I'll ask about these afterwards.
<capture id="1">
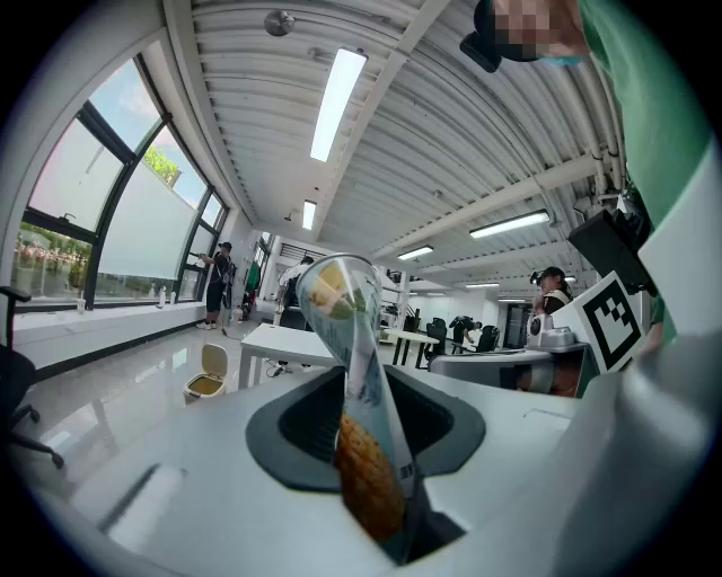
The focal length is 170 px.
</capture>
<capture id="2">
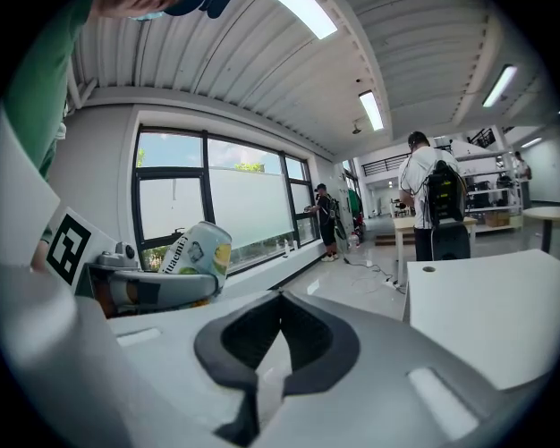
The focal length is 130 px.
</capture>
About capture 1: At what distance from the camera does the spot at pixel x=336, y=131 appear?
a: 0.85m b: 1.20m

b: 1.20m

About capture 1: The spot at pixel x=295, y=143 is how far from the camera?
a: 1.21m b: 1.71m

b: 1.71m

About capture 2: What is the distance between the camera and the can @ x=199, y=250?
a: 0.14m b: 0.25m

a: 0.14m

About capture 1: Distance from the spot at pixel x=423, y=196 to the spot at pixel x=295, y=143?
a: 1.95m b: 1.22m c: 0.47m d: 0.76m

a: 1.95m

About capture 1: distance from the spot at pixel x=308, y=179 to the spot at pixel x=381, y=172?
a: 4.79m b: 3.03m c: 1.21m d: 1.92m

c: 1.21m

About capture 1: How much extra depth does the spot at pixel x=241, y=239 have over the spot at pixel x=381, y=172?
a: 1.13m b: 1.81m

b: 1.81m

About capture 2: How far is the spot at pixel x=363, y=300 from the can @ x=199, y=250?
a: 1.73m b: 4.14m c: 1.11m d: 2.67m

a: 1.73m

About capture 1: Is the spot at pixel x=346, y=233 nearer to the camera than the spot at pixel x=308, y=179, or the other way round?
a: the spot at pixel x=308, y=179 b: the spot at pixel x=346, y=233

a: the spot at pixel x=308, y=179

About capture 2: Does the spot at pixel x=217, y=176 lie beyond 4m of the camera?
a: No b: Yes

a: No

